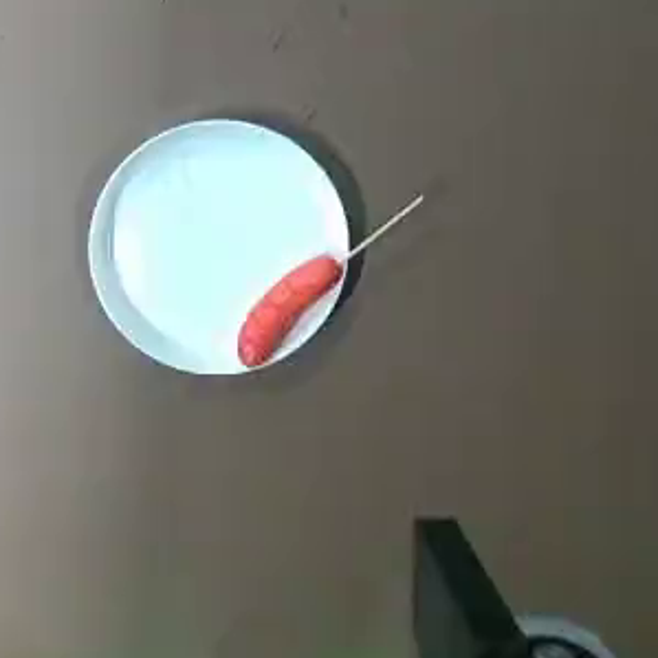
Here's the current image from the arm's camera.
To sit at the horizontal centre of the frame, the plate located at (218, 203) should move right.
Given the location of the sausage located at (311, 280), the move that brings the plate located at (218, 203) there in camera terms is 6.4 centimeters to the right, 5.4 centimeters down and 1.4 centimeters back.
